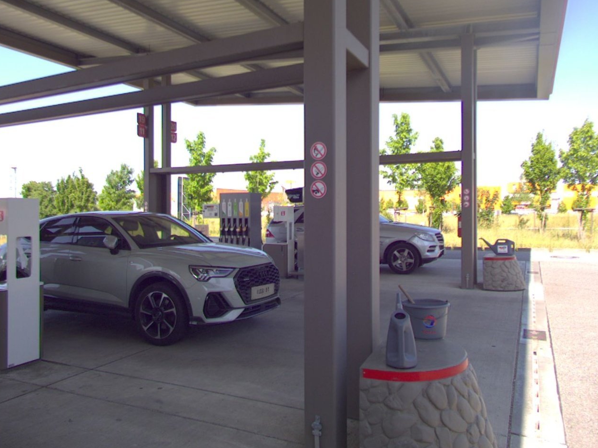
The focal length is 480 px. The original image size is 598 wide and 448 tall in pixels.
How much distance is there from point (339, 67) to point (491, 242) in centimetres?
764

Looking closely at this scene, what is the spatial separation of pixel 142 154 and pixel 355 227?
19.1ft

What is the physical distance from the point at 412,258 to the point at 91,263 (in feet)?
25.3

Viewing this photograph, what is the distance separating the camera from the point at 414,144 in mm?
24264

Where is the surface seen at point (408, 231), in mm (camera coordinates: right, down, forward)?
(2587, 161, 11423)

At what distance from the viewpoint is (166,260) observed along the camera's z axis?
5.29m

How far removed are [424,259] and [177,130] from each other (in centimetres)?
760

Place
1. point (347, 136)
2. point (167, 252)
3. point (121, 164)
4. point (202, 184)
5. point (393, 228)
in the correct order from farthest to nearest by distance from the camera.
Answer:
point (121, 164) > point (202, 184) > point (393, 228) > point (167, 252) > point (347, 136)

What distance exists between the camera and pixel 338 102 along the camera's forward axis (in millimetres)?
2624

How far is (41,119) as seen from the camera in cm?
494

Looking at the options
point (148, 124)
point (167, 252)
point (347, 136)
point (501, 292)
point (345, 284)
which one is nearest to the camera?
point (347, 136)

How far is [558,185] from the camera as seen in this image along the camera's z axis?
26.9 metres

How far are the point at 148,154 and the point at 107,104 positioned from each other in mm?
8251

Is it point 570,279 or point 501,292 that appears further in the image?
point 570,279

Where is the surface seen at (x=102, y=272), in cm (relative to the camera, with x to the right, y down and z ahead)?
(-238, 57, 566)

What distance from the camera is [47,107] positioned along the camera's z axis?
474 cm

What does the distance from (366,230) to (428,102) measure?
5.62 meters

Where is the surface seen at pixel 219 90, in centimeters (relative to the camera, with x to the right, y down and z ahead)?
(-67, -109, 393)

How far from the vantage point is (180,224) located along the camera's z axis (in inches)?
276

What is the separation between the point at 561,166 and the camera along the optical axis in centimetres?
2652

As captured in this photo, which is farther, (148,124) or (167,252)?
(148,124)

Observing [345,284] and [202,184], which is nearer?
[345,284]

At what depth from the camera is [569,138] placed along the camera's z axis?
2214cm
